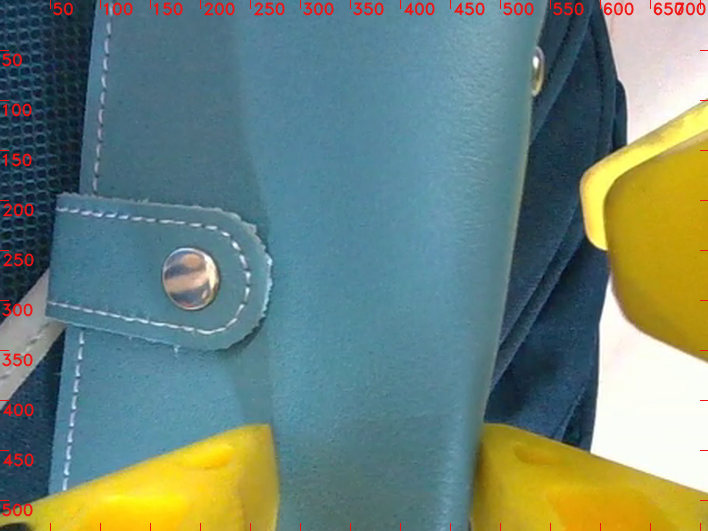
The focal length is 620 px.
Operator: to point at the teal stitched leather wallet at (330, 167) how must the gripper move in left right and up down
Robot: Left: 0.6cm, up: 4.2cm
